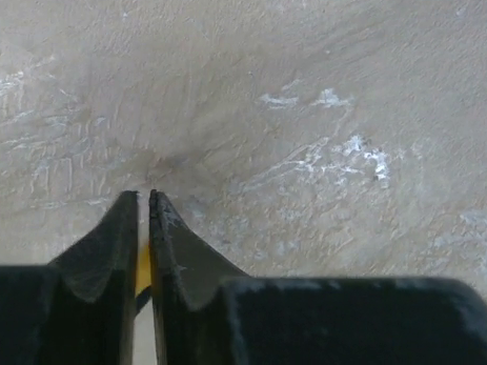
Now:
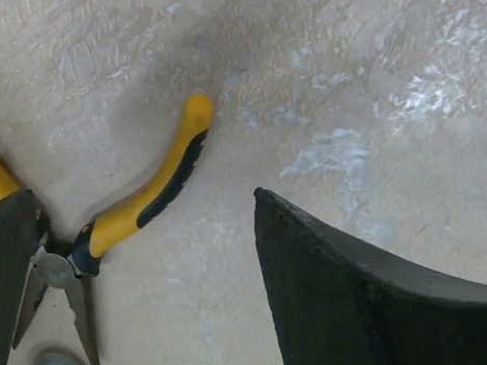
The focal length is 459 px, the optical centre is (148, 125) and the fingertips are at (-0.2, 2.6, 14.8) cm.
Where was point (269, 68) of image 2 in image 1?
[252, 249]
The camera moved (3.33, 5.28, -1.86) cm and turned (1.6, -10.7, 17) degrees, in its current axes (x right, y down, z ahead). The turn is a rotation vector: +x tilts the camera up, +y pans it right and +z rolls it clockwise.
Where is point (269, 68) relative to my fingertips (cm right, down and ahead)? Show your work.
Match in image 1: (252, 249)
Lens distortion: small
Without the rotation = (252, 249) rotated by (-1.6, 10.7, -17) degrees = (384, 220)
Disparity in y = 220 − 68 = 152 px
Pixels from centre = 220 − 125 = 95 px
Depth = (focal length × move down − pixels from centre × move ahead) / disparity = (459 × 5.28 − 95 × (-1.86)) / 152 = (2423.52 − (-176.7)) / 152 = 2600.22 / 152 = 17.1 cm
Right of the camera = (x − centre x) × depth / focal length = (269 − 148) × 17.1 / 459 = 4.5 cm
Down from the camera = (y − centre y) × depth / focal length = (68 − 125) × 17.1 / 459 = -2.1 cm
From the fingertips = (right, down, depth) − fingertips = (4.5, -2.1, 17.1) − (-0.2, 2.6, 14.8) = (4.7, -4.7, 2.3) cm
Between the fingers? no
